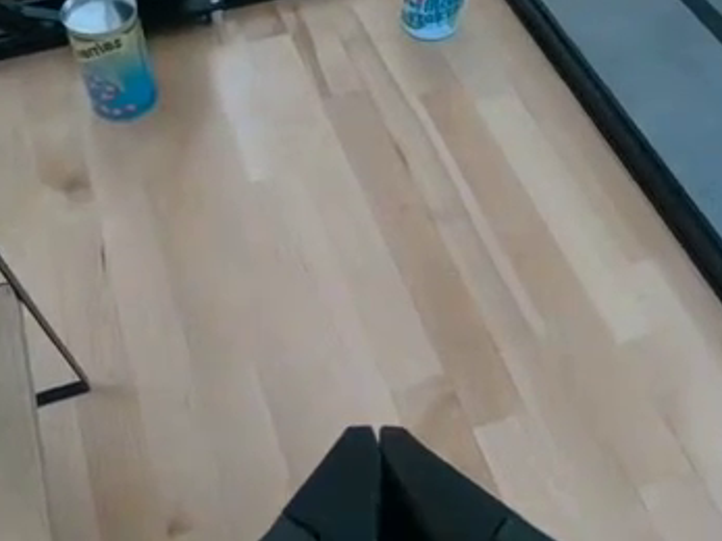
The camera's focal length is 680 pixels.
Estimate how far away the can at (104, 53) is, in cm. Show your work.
Physical size ≈ 6.0 cm
Edges: (80, 62), (143, 41)
Apparent size = √((143 - 80)² + (62 - 41)²) = 66 px
Depth = focal length × physical size / apparent size = 680 × 6.0 / 66 = 61.8 cm
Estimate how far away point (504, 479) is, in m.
0.492
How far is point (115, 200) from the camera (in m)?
0.620
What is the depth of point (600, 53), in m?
1.904
